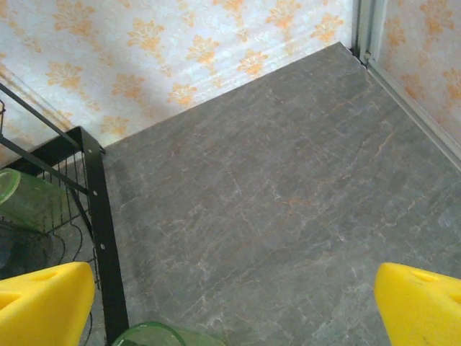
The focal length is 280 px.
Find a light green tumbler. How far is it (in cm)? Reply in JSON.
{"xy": [32, 203], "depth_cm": 44.2}
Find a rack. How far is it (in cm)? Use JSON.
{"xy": [68, 161], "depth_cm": 56.2}
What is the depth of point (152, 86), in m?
0.493
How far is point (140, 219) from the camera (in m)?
0.455
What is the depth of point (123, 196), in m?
0.490
